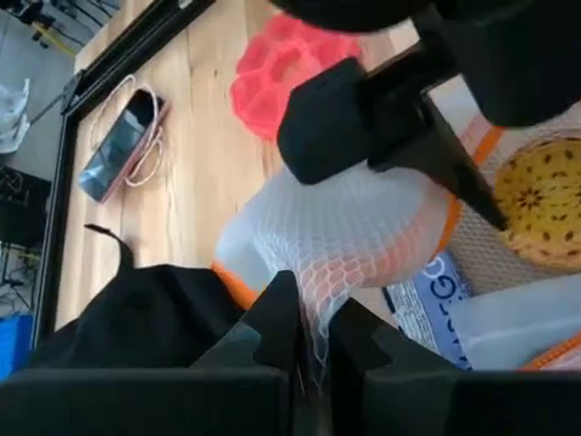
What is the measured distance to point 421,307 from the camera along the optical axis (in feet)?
0.764

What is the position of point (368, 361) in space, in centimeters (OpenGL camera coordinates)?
(1.2, -2.2, -6.1)

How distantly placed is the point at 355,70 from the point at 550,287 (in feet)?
0.432

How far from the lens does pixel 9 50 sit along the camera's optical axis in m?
3.382

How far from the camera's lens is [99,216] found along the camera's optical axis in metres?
0.499

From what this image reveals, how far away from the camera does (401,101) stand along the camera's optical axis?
145mm

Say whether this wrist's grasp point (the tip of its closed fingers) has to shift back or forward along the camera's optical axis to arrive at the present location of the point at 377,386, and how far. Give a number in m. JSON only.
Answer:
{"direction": "back", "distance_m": 0.055}

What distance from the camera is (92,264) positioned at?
47.6cm

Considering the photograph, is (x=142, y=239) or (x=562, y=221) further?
(x=142, y=239)

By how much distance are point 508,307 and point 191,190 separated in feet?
0.997

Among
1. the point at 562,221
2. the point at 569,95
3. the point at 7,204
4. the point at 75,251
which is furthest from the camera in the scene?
the point at 7,204

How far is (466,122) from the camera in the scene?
0.242 metres

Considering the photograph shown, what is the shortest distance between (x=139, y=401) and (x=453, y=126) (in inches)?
9.88

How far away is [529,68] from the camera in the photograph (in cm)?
8.3

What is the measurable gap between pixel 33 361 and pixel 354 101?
31.3 cm

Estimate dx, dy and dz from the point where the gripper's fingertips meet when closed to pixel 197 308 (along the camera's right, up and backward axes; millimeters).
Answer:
(-70, -45, -170)

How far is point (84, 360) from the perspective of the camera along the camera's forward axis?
0.279m

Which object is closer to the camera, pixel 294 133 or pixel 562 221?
pixel 294 133

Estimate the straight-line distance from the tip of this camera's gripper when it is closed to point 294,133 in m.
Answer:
0.067

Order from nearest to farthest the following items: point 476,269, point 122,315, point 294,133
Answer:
point 294,133 → point 476,269 → point 122,315

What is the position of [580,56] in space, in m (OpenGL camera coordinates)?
(0.057, 0.032, -0.081)

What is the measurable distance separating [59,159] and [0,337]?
114.5 cm

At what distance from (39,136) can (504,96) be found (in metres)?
3.863

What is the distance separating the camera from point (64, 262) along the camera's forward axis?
0.519m

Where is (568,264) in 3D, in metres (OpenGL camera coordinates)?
(0.124, -0.021, -0.182)

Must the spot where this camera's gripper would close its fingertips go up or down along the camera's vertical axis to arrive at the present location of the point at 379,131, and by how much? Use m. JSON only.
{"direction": "up", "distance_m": 0.052}
